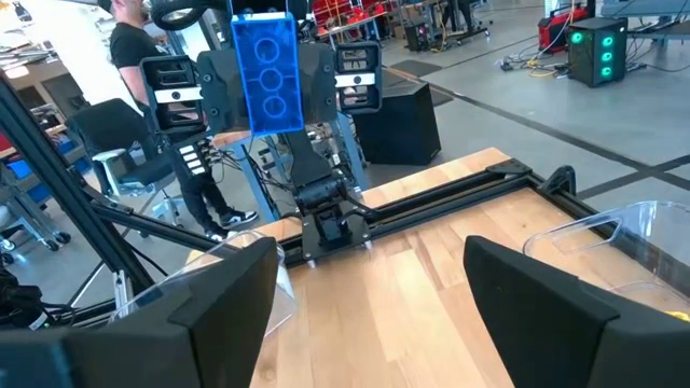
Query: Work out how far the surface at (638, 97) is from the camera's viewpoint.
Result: Approximately 2.6 m.
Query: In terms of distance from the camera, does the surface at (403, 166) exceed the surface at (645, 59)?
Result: No.
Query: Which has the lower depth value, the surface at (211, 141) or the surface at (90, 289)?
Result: The surface at (211, 141).
